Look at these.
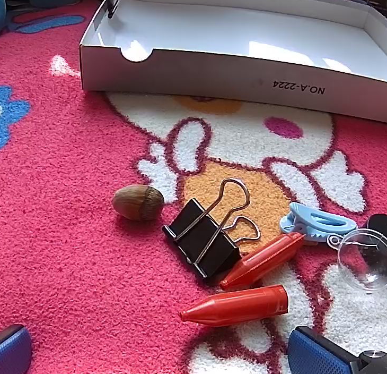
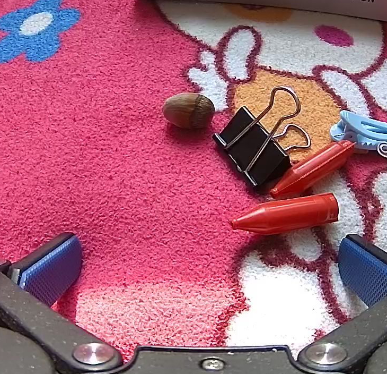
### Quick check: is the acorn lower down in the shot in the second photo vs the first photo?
No.

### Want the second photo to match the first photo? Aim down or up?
Up.

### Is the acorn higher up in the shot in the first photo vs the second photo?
No.

